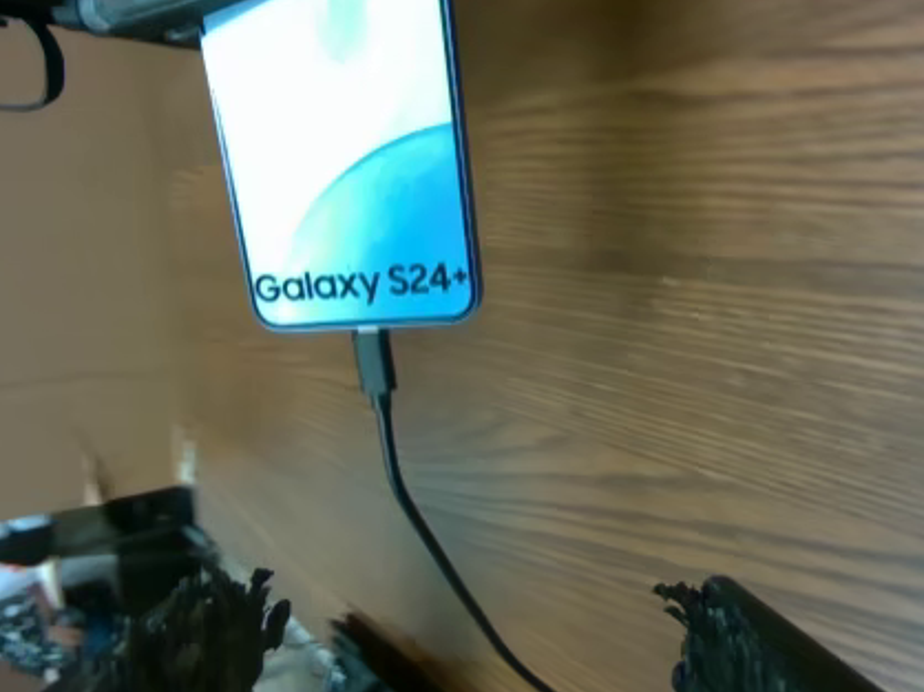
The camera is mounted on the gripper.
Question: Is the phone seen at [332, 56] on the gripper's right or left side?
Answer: left

